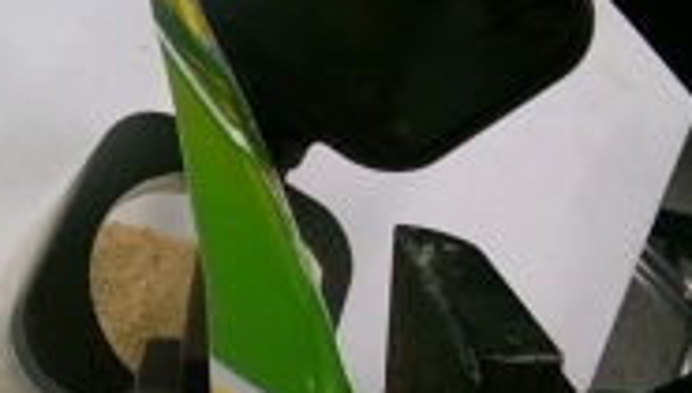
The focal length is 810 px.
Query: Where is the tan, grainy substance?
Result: Inside the open container
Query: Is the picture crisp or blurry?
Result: Somewhat blurry
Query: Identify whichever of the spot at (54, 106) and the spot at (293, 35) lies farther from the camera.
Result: the spot at (54, 106)
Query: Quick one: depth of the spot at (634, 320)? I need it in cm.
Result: roughly 140 centimetres
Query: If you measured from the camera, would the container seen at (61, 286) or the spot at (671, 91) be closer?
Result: the container seen at (61, 286)
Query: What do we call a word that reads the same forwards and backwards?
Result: It is called a palindrome.
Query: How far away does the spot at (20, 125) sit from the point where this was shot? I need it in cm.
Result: roughly 26 centimetres
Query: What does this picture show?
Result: A green packet with yellow and white parts is in front of an open container with a black rim and a tan, grainy substance inside, on a white surface.
